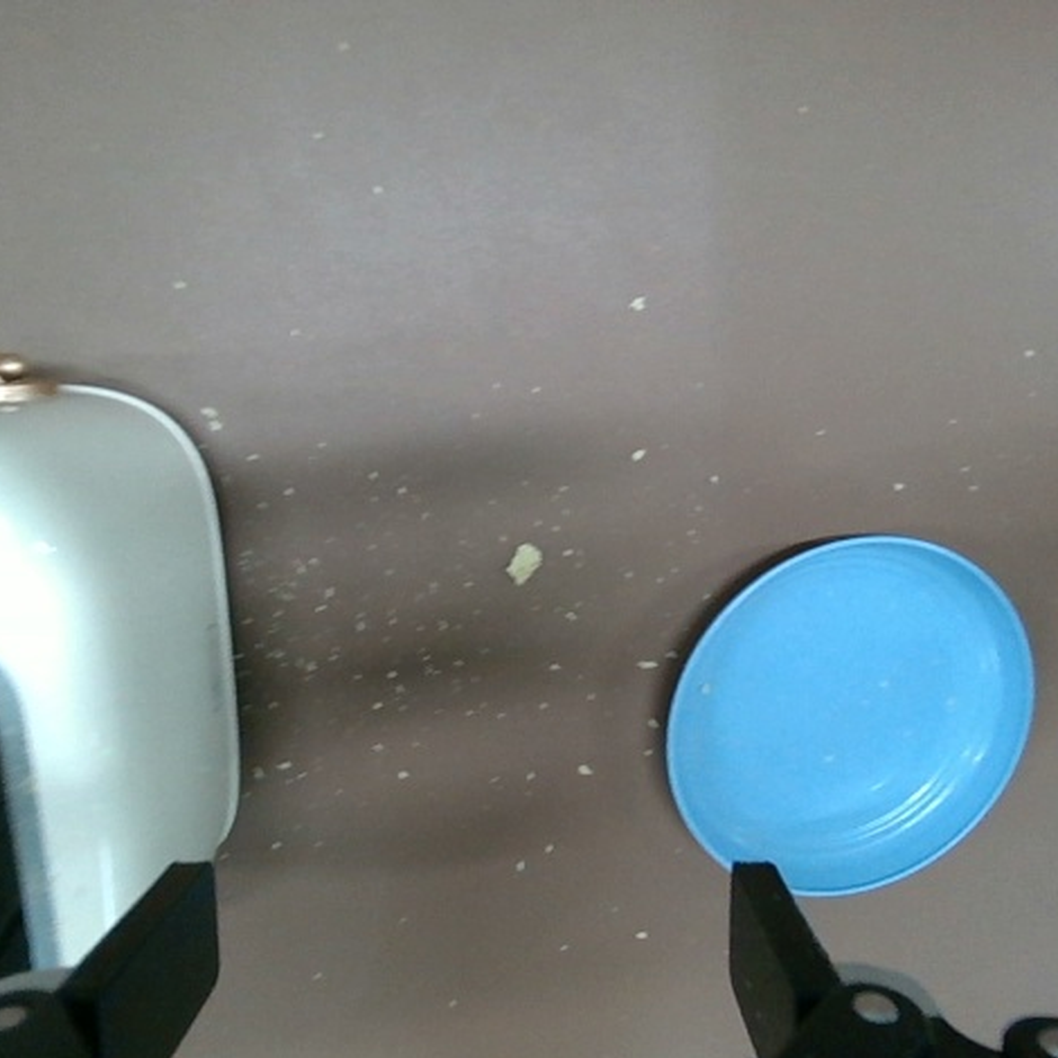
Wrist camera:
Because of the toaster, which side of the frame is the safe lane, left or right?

right

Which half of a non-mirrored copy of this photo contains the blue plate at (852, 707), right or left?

right

